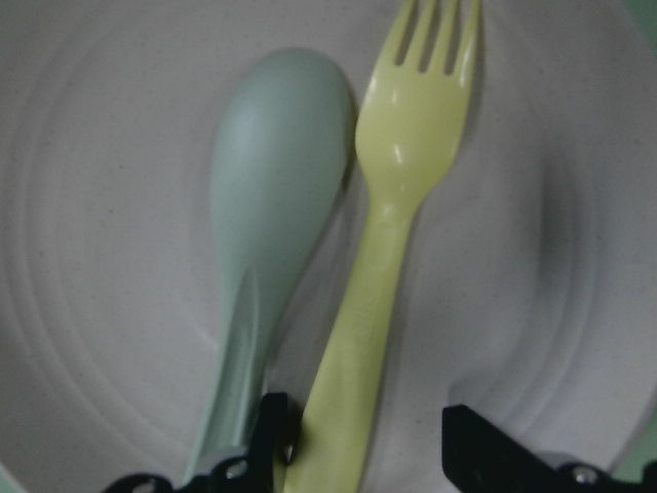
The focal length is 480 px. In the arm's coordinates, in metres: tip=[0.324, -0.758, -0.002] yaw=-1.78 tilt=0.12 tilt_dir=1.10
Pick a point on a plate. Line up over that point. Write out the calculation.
Plate: pixel (526, 313)
Going straight down, the gripper lands at: (366, 419)
Offset right in the image ≈ 0.049 m
Offset up in the image ≈ 0.038 m
Image right, in the arm's axes = (cos(yaw), sin(yaw)) = (cos(-1.78), sin(-1.78)) = (-0.208, -0.978)
Image up, in the arm's axes = (-sin(yaw), cos(yaw)) = (0.978, -0.208)
Move = offset right * image right + offset up * image up = 0.049 * (-0.208, -0.978) + 0.038 * (0.978, -0.208) = (0.027, -0.056) m
New position = tip + move = (0.324, -0.758) + (0.027, -0.056) = (0.351, -0.814) m
Length of the move = sqrt(0.027^2 + (-0.056)^2) = 0.062 m
Lined up before moving (within 0.02 m)? 0.062 >= 0.02, so no
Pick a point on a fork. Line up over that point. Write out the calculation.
Fork: pixel (412, 120)
Going straight down, the gripper lands at: (366, 419)
Offset right in the image ≈ 0.016 m
Offset up in the image ≈ 0.095 m
Image right, in the arm's axes = (cos(yaw), sin(yaw)) = (cos(-1.78), sin(-1.78)) = (-0.208, -0.978)
Image up, in the arm's axes = (-sin(yaw), cos(yaw)) = (0.978, -0.208)
Move = offset right * image right + offset up * image up = 0.016 * (-0.208, -0.978) + 0.095 * (0.978, -0.208) = (0.090, -0.035) m
New position = tip + move = (0.324, -0.758) + (0.090, -0.035) = (0.414, -0.793) m
Length of the move = sqrt(0.090^2 + (-0.035)^2) = 0.097 m
Lined up before moving (within 0.02 m)? 0.097 >= 0.02, so no
